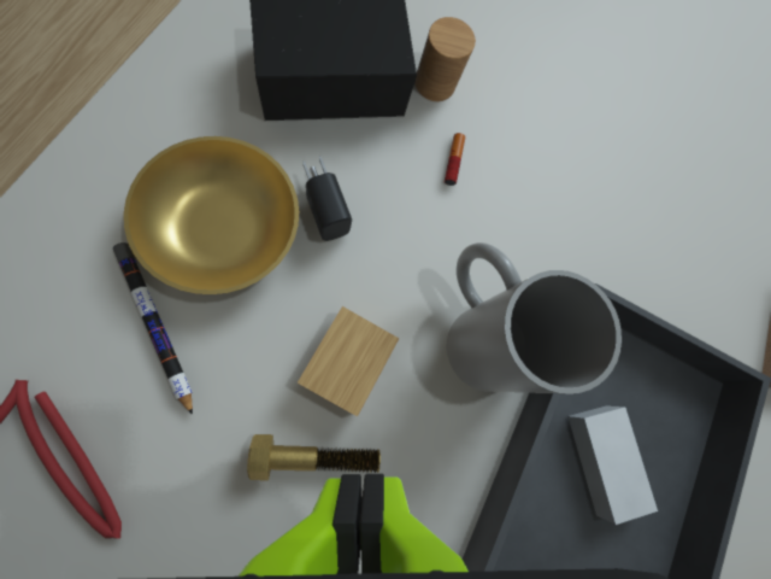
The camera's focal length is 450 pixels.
finger-to-block at pixel (612,465) gap	250 millimeters
depth reading for the mug at pixel (543,331)	317 millimeters
the tray at pixel (678,445) lateral offset from the fingertips	233 millimeters to the right
lateral and vertical end effector move to the bowl at pixel (211,215)	125 millimeters to the left, 93 millimeters up
Own-frame vertical end effector shift toward the pen at pixel (153,325)	up
finger alignment to the charger at pixel (327,204)	35 millimeters to the left, 100 millimeters up
